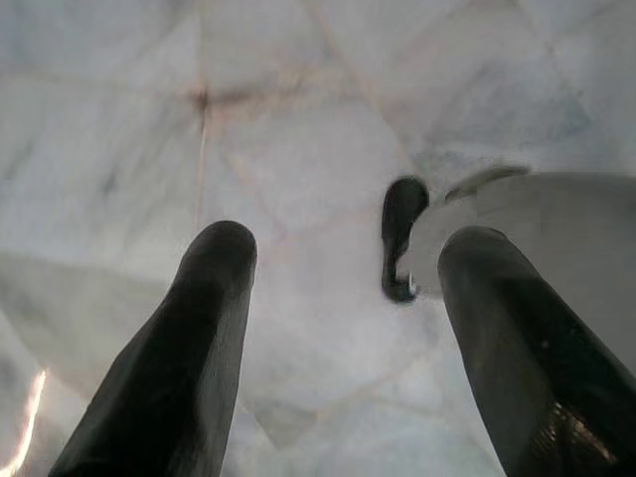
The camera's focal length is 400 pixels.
Prompt: Estimate the camera's range to the point at (499, 45). (Unit: centimeters) Roughly is fine. Reply in plain English.
Response: Somewhere near 57 centimetres.

Prompt: The point at (148, 218) is how far from the point at (355, 249) in centimeters? Roughly is fine. Reply in plain English.
Response: It's about 34 centimetres.

Prompt: What is the depth value of the point at (148, 218) in centimeters? Roughly is fine. Reply in plain English.
Response: 64 centimetres, roughly.

Prompt: How far off is the point at (431, 399) from whoever took this picture in centimeters? Roughly is fine. Reply in plain English.
Response: 64 centimetres or so.

Prompt: At what distance from the camera does the point at (355, 249) appear in centimeters? Roughly is fine. Reply in plain English.
Response: The point at (355, 249) sits about 62 centimetres away.

Prompt: What is the true 3D distance from the point at (310, 455) to the point at (368, 329) in centimeters? Roughly is fine. Reply in plain English.
Response: It comes to 24 centimetres.

